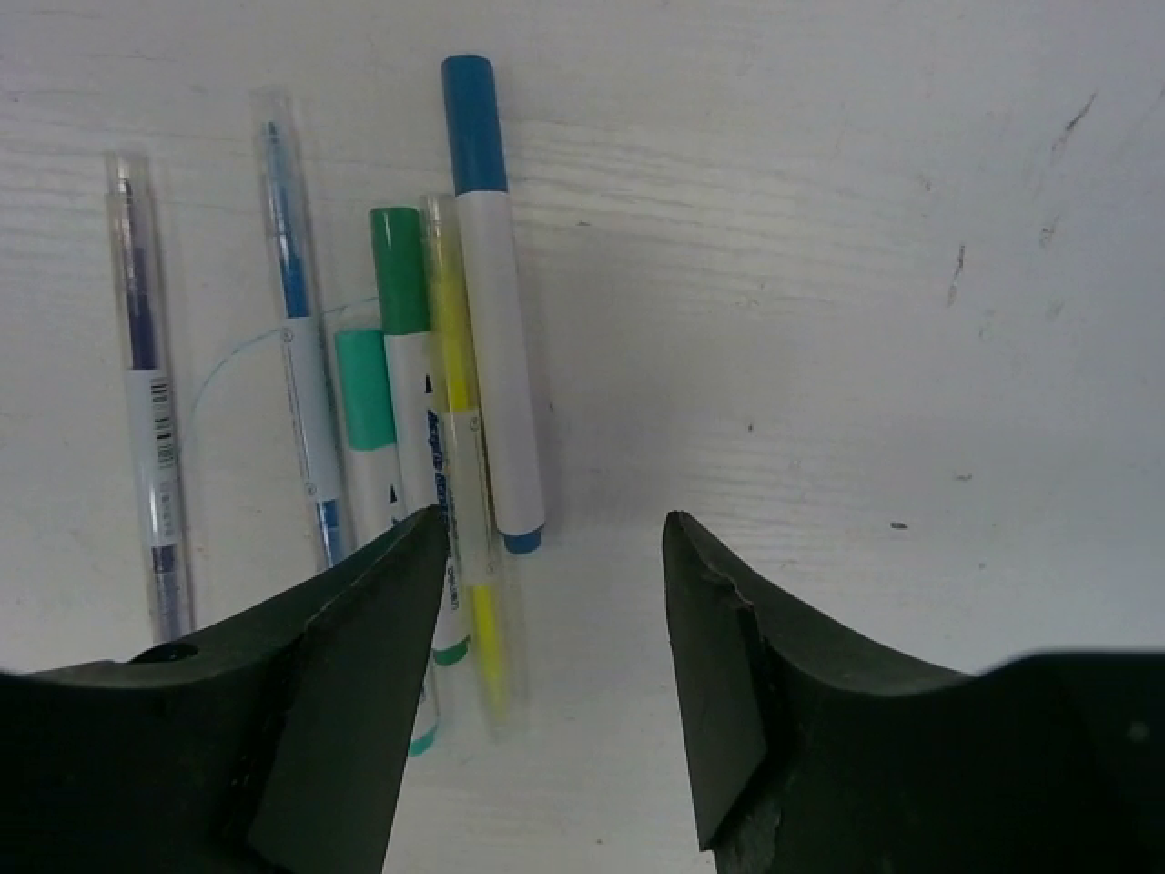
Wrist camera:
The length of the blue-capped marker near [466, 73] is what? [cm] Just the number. 12
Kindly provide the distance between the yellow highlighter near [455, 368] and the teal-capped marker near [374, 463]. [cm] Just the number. 3
